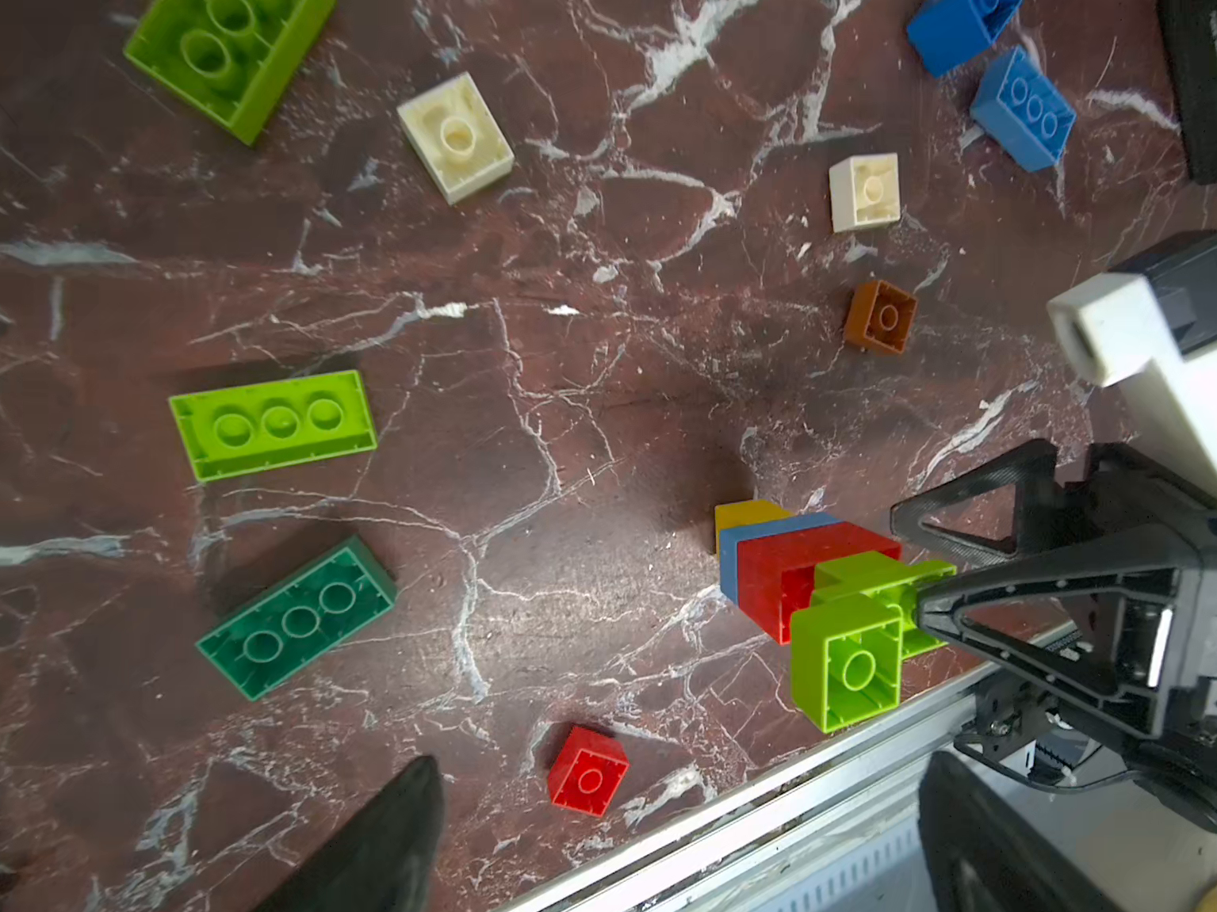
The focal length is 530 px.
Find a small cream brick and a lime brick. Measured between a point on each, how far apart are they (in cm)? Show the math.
Small cream brick: at (457, 140), depth ≈ 21.4 cm
Lime brick: at (278, 424), depth ≈ 21.9 cm
Difference across the image ≈ 13.1 cm
Depth difference = 21.9 - 21.4 = 0.5 cm
Distance = √(difference across the image² + depth difference²) = √(13.1² + 0.5²) = 13.1 cm
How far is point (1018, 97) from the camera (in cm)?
32.2
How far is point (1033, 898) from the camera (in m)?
0.066
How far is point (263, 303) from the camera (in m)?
0.218
